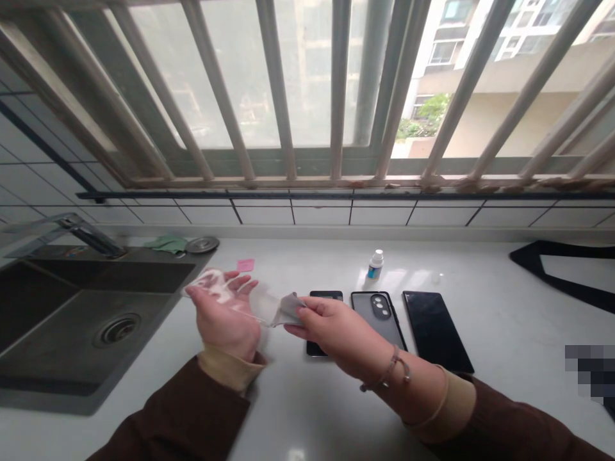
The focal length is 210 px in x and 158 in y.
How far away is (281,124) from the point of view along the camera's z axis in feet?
1.246

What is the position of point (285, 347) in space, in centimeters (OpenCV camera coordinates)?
(-3.6, 26.2, 34.4)

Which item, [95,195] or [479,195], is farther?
[95,195]

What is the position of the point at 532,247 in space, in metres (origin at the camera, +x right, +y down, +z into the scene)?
(0.568, 0.060, 0.498)

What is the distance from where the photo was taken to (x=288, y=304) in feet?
1.076

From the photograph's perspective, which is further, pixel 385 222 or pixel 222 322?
pixel 385 222

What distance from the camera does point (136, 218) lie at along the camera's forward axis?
2.014 feet

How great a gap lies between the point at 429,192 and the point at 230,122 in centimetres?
45.2

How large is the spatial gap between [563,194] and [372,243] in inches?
16.78

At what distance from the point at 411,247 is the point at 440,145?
301 millimetres

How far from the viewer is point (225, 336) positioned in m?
0.255

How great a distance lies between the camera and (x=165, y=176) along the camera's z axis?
0.500 m

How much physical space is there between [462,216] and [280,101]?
21.12 inches

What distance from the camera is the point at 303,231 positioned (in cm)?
57.0

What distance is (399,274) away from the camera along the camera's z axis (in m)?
0.451

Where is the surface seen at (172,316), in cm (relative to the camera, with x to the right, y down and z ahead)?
(-25.8, 22.3, 40.3)

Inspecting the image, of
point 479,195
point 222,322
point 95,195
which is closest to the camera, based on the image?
point 222,322

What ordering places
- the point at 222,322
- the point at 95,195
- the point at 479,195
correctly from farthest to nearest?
the point at 95,195
the point at 479,195
the point at 222,322

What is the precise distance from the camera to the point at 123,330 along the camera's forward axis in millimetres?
613

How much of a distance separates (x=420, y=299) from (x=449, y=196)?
307 millimetres

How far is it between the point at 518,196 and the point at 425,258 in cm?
26.7

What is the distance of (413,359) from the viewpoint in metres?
0.218
